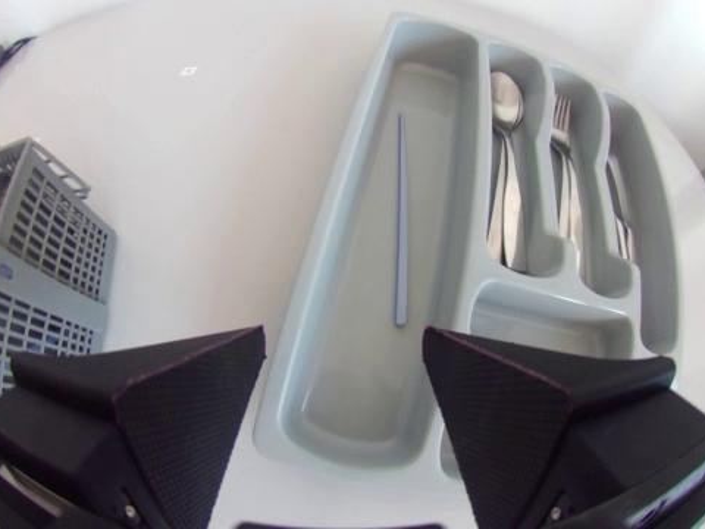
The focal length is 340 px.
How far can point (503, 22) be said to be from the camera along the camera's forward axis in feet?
1.18

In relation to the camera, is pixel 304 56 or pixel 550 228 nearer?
pixel 550 228

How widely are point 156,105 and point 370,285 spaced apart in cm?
28.1

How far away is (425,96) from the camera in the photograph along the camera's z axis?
10.84 inches

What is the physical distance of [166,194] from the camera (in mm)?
232

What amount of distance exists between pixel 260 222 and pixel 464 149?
156mm

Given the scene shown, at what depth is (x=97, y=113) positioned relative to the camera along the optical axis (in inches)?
10.63

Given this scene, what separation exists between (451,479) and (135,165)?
33.0 centimetres

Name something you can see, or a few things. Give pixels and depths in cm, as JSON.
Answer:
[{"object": "fork", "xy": [563, 132], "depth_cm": 26.5}, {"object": "grey organizer", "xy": [376, 397], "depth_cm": 18.7}, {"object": "spoon", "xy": [504, 132], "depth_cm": 25.5}]

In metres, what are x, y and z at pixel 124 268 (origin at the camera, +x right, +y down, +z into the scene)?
(-0.171, 0.005, 0.209)

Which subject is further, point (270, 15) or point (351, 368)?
point (270, 15)

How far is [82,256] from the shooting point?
6.70 inches

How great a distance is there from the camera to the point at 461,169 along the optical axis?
220 millimetres

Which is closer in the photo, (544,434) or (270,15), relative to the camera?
(544,434)

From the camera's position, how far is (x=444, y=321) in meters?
0.18

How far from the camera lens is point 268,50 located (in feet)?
0.99

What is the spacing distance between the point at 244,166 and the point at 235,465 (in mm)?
212

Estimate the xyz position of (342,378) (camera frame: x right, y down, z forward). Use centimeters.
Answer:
(-0.6, 6.8, 19.1)
